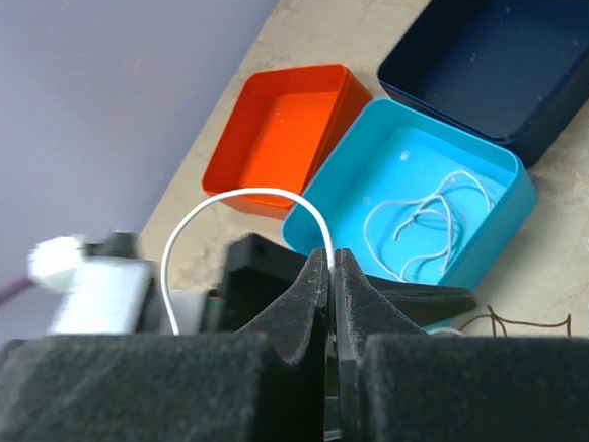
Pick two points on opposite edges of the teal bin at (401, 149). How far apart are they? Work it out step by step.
Physical span ≈ 19.5 cm
Opposite edges: (340, 141), (498, 255)
Span in pixels = √((498 − 340)² + (255 − 141)²) = 195 px
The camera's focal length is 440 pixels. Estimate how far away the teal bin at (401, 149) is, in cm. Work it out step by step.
Distance from the camera = focal length × physical span / span in pixels = 440 × 19.5 / 195 = 44.0 cm
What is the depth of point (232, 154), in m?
0.611
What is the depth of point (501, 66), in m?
0.453
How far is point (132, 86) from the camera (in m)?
0.694
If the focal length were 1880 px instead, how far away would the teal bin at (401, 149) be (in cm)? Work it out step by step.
Distance from the camera = focal length × physical span / span in pixels = 1880 × 19.5 / 195 = 188.0 cm
